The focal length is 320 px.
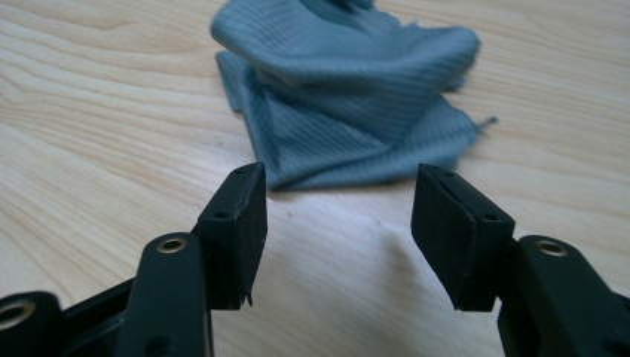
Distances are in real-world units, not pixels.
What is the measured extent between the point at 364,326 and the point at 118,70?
168 millimetres

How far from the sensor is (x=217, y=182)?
0.428 feet

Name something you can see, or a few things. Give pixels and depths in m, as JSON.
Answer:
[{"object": "cloth", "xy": [349, 95], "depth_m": 0.125}]

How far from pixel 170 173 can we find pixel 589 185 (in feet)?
0.555

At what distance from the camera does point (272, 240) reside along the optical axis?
0.386ft

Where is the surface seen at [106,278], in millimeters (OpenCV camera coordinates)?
(-72, 35, 111)

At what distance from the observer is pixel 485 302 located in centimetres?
7.4

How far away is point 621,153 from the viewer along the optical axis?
0.135 m

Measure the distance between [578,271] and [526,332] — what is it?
15 millimetres

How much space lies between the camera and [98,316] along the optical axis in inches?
2.39

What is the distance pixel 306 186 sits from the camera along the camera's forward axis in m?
0.127

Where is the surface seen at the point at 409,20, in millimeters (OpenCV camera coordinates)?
(54, -91, 185)

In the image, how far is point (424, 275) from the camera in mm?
110

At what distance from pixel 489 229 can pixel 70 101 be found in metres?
0.183

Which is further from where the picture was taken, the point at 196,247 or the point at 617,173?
the point at 617,173

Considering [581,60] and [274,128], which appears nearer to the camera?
[274,128]

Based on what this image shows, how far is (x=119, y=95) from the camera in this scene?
156mm

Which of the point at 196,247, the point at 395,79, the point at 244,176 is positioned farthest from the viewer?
the point at 395,79
